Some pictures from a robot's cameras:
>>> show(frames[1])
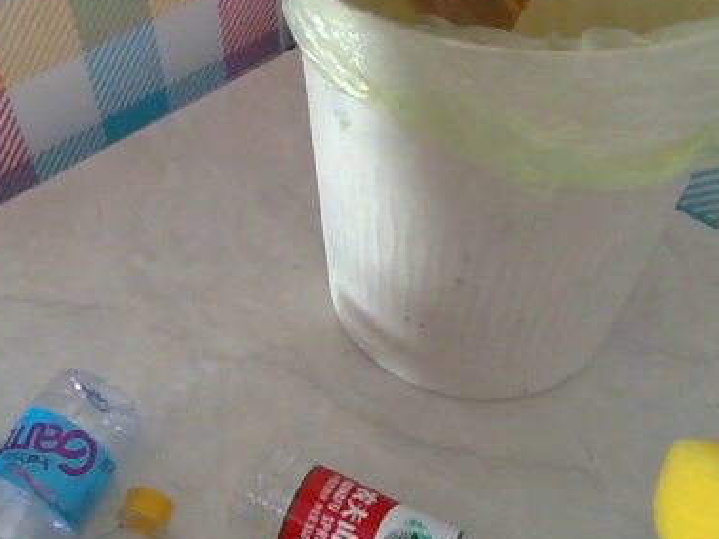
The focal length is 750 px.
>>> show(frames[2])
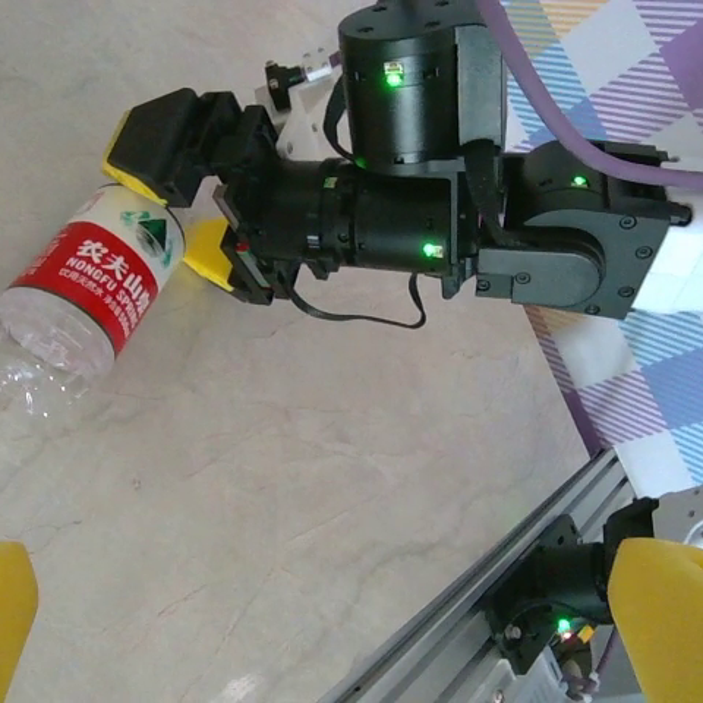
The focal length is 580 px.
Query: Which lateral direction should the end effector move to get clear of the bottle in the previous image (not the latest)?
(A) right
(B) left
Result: A
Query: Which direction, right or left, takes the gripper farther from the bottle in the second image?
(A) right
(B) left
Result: A
